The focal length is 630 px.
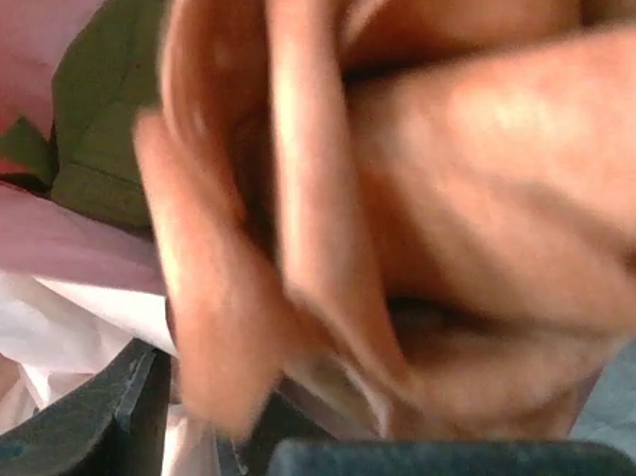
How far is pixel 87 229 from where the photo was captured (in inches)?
4.37

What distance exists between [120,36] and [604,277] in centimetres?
9.2

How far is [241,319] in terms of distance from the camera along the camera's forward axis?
0.228 ft

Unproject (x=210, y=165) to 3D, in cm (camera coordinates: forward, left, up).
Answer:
(7.3, 1.3, 0.8)

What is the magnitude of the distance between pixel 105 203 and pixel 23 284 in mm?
33

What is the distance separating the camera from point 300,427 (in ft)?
0.27

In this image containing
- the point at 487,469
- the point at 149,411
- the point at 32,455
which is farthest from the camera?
the point at 149,411

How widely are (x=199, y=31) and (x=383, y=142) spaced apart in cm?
2.5

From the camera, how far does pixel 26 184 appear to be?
12.3 cm

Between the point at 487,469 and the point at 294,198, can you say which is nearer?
the point at 487,469

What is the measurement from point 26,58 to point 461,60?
0.289 ft

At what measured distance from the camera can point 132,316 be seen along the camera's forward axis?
0.355 ft

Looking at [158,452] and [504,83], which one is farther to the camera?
[158,452]

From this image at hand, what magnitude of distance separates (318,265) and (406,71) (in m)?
0.03

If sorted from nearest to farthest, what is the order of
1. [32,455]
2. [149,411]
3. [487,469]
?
[487,469] < [32,455] < [149,411]

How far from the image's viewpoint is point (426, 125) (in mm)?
75

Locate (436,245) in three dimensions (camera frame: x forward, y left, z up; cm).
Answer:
(7.6, -1.3, -0.1)

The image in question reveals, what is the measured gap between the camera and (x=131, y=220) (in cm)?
11.3

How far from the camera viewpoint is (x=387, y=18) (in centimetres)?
7.6

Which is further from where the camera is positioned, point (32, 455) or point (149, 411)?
point (149, 411)

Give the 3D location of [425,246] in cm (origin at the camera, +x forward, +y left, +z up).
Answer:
(7.7, -1.2, -0.1)

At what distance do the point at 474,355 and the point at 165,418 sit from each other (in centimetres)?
6.8

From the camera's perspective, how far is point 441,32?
0.255 feet
